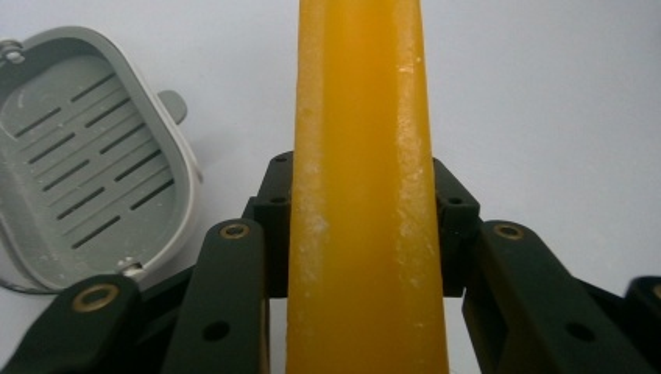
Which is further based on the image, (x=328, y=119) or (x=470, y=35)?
(x=470, y=35)

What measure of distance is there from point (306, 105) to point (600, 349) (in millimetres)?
69

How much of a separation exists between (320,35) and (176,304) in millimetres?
70

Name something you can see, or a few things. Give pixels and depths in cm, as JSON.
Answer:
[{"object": "grey soap dish", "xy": [84, 159], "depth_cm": 16.2}]

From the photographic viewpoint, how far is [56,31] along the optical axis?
162mm

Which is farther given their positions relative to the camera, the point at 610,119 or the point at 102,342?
the point at 610,119

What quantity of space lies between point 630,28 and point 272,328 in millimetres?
393

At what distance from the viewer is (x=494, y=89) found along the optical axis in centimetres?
26.0

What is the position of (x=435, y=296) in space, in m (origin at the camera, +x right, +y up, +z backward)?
(0.021, -0.022, -0.068)

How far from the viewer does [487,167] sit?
238 mm

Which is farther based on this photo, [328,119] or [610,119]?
[610,119]

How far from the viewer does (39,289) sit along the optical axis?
14.0 cm

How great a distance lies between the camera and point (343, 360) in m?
0.065

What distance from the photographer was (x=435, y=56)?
26.0cm

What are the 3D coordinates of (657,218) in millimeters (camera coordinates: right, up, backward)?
(243, -24, -251)

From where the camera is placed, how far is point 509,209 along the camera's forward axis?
230 mm

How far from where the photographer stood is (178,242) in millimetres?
146

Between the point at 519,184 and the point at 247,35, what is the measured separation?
0.219 metres
